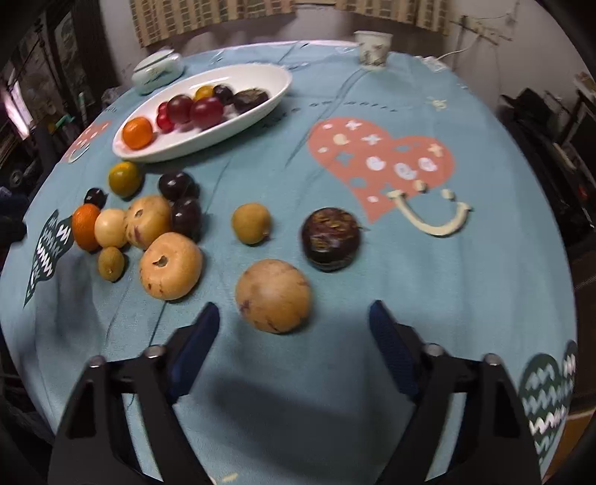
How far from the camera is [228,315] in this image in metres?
0.14

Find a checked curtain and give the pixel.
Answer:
[209,18]

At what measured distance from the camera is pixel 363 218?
0.17 m

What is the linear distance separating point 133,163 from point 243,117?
0.420 feet

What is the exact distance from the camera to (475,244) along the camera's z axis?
5.68 inches

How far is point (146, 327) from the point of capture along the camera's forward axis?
13.0 cm

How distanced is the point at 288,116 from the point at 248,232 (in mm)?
170

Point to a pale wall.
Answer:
(372, 22)

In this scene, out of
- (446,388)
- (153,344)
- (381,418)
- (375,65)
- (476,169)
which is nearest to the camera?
(446,388)

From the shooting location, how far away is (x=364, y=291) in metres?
0.14

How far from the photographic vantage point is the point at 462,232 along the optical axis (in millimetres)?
151

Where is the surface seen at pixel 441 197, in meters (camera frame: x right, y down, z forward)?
(0.129, -0.041, 0.170)

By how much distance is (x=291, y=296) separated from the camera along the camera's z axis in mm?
109

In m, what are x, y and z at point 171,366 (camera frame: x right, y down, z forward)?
(-0.043, 0.043, 0.063)

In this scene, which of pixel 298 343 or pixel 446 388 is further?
pixel 298 343

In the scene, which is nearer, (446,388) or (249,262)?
(446,388)

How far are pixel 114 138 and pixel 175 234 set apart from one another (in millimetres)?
226

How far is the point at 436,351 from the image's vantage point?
0.07m

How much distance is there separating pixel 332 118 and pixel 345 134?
1.41 inches
